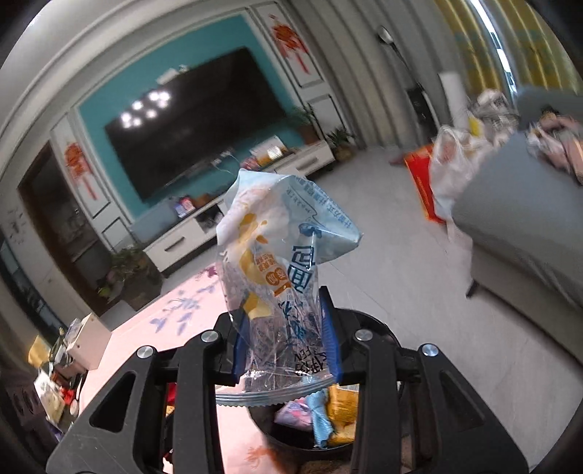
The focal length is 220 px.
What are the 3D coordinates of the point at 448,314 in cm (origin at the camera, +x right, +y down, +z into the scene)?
(53.2, 26.0, 57.8)

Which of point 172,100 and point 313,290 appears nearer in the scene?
point 313,290

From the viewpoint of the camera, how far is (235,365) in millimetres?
70

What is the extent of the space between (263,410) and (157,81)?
2571 millimetres

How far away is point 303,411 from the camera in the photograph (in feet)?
0.79

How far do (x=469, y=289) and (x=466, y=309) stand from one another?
6.9cm

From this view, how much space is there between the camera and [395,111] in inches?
67.70

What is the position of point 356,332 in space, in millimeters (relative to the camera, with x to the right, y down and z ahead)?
(27, 38, 82)

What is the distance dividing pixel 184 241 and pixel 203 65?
69.60 inches

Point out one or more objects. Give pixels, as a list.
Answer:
- clear blue-printed plastic bag [269,255]

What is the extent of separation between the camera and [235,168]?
2118 mm

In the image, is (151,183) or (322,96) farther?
(322,96)

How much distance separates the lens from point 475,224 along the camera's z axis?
0.39 m

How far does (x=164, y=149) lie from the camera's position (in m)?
1.80

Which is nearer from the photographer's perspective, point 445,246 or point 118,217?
point 445,246

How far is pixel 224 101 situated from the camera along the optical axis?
1840 millimetres

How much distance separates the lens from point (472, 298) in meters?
0.56

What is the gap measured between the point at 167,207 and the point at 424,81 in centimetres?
243.9
